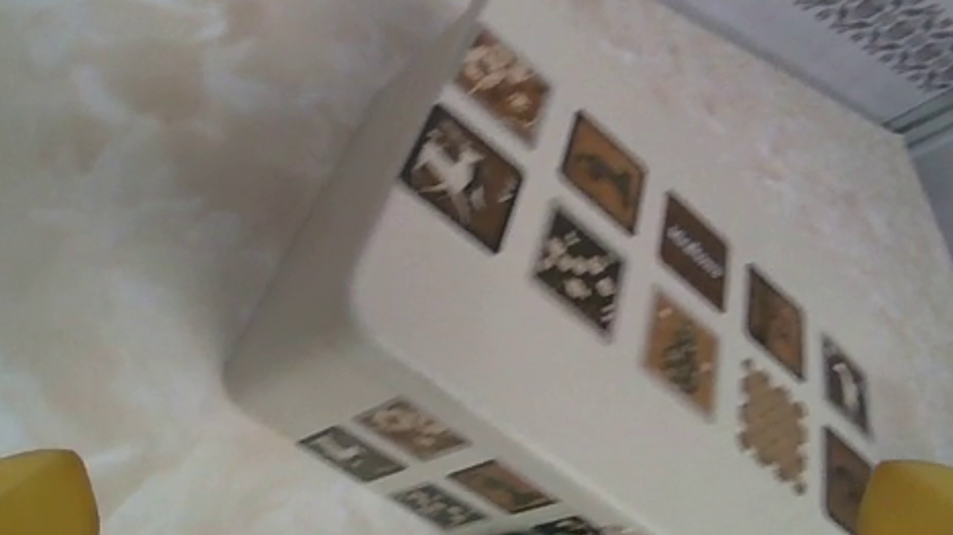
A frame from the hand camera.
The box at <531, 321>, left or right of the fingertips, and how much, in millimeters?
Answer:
Looks like 17 millimeters to the right.
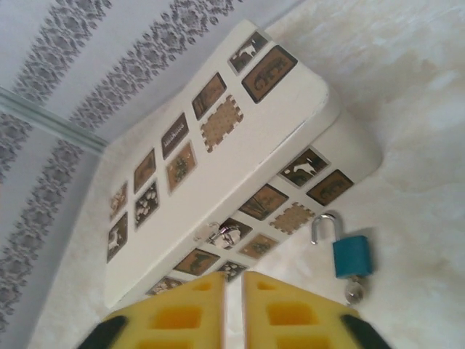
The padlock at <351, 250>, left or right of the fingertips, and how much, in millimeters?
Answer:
Looks like 78 millimeters to the right.
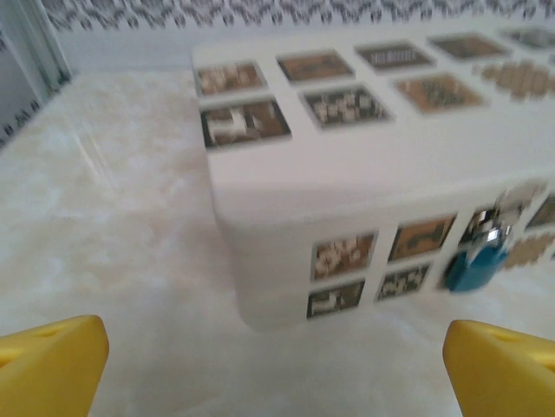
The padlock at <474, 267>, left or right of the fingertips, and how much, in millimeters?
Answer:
Looks like 98 millimeters to the right.
